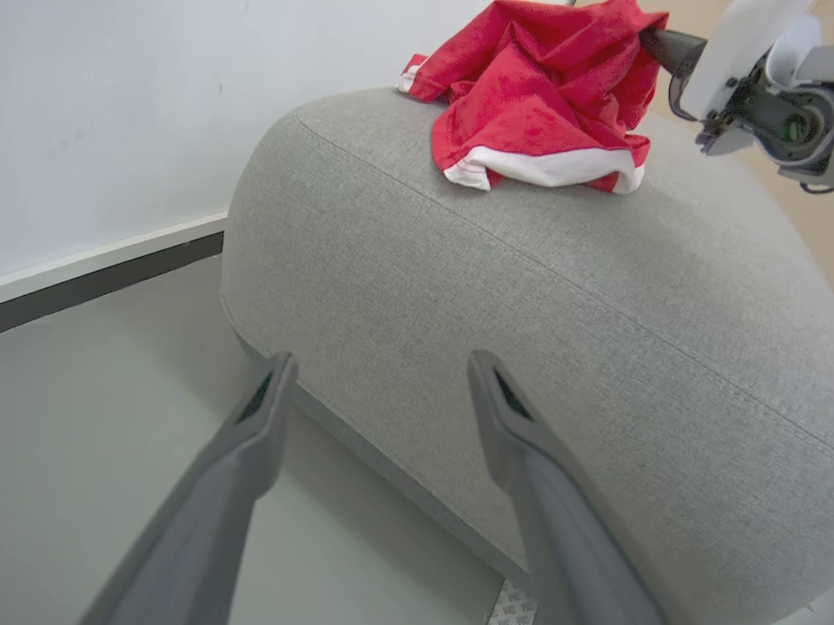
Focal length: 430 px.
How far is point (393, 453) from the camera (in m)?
0.382
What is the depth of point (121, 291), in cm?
58.7
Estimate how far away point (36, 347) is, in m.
0.485
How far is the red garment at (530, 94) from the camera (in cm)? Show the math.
Physical size ≈ 20.0 cm
Edges: (401, 91), (650, 97)
Apparent size = √((650 − 401)² + (97 − 91)²) = 249 px
Depth = focal length × physical size / apparent size = 430 × 20.0 / 249 = 34.5 cm
